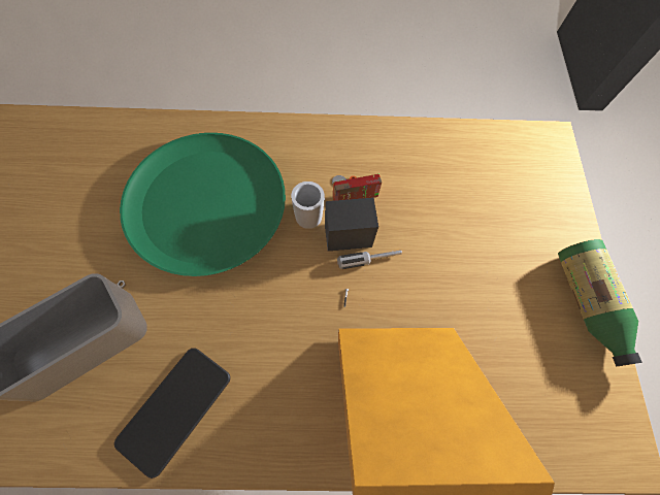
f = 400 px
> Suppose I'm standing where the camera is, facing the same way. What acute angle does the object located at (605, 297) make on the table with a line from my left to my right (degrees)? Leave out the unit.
81
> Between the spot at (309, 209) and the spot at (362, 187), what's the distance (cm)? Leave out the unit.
9.9
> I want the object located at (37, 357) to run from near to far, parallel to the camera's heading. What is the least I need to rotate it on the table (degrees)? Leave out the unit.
51
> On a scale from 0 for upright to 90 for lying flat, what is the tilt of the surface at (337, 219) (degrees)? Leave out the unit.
90
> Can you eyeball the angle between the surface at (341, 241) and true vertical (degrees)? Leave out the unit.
0
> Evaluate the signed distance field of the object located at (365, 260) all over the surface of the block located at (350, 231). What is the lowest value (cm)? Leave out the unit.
1.0
